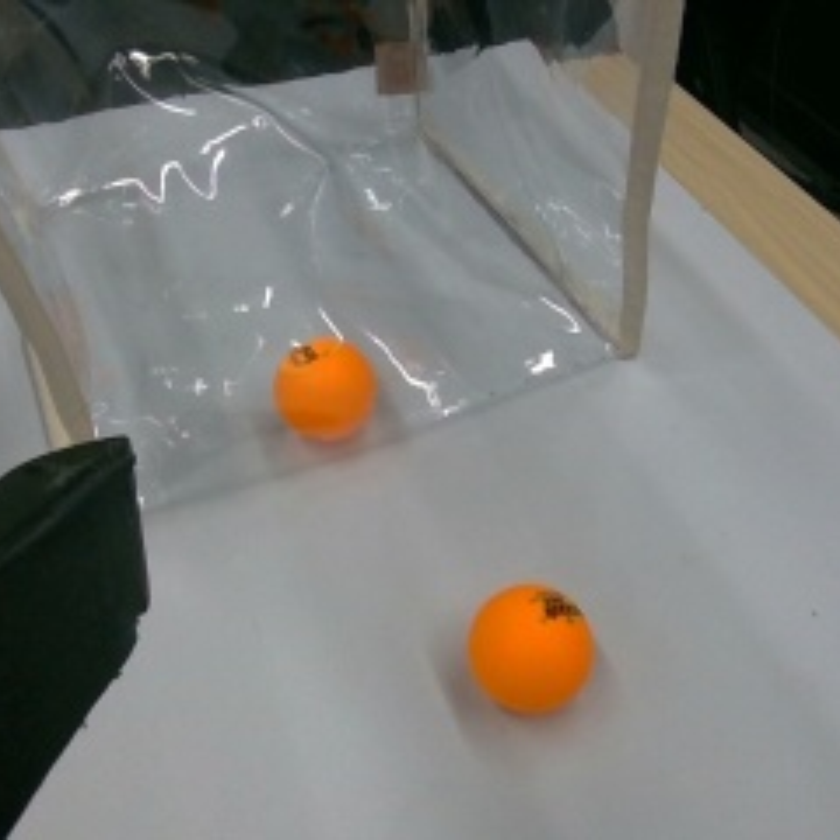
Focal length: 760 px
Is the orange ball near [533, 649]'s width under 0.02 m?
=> Nope.
